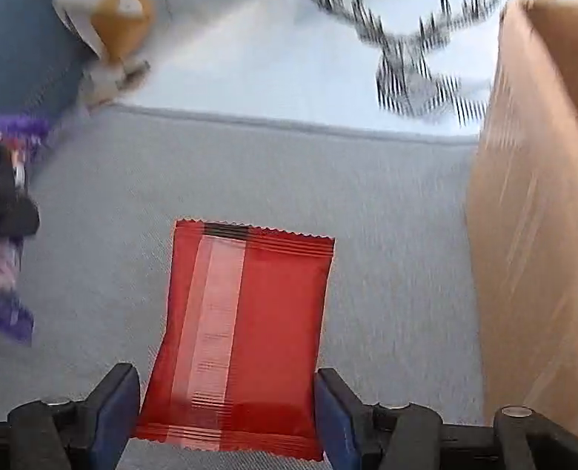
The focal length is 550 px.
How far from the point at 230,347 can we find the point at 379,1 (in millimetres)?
411

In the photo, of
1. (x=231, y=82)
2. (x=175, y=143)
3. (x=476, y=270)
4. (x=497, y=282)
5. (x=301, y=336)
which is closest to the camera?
(x=301, y=336)

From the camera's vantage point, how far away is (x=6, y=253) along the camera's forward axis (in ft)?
0.603

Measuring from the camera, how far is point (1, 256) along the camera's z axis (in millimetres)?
182

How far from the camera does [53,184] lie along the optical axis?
0.338 metres

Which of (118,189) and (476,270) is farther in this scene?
(118,189)

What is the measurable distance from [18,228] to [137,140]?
0.193 meters

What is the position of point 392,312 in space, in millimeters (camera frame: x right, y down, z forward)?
(50, 37, 261)

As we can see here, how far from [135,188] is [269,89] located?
0.130m

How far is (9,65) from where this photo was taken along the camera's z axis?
0.332m

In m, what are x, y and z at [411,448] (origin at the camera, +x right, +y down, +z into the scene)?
(0.020, 0.033, 0.081)

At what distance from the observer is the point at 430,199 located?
0.314 m

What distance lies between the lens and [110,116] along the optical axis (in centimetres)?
38.1

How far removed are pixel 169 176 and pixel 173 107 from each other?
0.073m

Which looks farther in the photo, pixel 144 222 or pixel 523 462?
pixel 144 222

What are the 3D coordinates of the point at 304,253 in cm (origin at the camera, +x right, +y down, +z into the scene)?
(0.4, 0.5, 14.1)

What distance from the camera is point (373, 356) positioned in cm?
24.5

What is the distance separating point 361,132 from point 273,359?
25.4 centimetres

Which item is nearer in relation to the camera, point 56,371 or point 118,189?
point 56,371

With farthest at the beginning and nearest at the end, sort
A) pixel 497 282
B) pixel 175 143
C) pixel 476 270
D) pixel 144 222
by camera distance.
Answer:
pixel 175 143 > pixel 144 222 > pixel 476 270 > pixel 497 282

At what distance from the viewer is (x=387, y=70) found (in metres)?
0.416

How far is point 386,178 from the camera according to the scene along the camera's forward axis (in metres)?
0.326

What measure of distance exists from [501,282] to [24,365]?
0.223 meters
